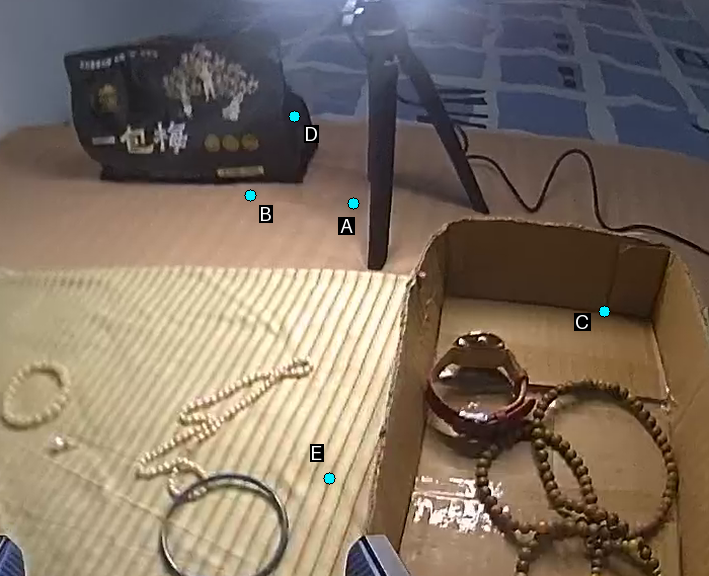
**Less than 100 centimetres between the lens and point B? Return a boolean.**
True

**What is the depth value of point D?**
56.5 centimetres.

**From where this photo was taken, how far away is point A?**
55.7 centimetres.

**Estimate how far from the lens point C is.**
41.8 centimetres.

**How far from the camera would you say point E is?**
33.5 centimetres.

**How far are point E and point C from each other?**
22.8 centimetres.

